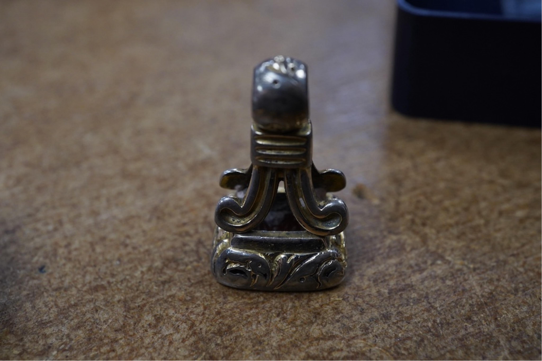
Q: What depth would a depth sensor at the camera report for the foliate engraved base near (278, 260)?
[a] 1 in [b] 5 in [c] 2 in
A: b
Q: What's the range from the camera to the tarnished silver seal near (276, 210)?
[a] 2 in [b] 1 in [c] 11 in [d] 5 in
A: d
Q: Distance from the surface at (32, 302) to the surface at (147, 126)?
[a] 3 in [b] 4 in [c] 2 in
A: c
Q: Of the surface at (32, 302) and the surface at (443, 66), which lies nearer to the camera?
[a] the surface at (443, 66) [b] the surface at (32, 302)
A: b
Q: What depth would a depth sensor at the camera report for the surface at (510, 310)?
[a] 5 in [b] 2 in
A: a
